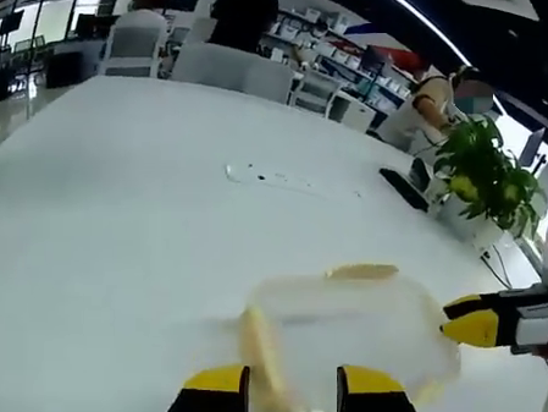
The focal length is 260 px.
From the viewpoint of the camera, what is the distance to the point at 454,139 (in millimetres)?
550

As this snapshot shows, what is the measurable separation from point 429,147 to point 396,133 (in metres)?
0.25

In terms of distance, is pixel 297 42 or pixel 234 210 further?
pixel 297 42

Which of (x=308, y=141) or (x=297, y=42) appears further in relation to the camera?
(x=297, y=42)

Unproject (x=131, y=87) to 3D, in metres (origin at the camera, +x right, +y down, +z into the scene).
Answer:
(-0.411, -0.357, 0.608)

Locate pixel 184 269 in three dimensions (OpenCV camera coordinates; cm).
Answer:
(-8.2, 5.5, 22.0)

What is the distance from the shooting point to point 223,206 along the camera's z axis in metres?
0.31

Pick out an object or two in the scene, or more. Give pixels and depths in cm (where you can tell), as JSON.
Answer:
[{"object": "potted plant", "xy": [491, 177], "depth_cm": 46.4}, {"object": "white table", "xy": [90, 226], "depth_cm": 21.6}, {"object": "clear container", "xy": [347, 342]}]

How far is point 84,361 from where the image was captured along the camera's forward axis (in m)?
0.12

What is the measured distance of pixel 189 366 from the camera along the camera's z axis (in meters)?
0.15

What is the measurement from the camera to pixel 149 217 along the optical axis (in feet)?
0.84

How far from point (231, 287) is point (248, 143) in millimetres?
335

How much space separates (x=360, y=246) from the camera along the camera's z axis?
351 mm

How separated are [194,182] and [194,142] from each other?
12.9cm

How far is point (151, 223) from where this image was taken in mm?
250

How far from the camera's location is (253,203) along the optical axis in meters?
0.34

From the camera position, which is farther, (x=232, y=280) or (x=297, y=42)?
(x=297, y=42)

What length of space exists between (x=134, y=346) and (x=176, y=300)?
5.5cm
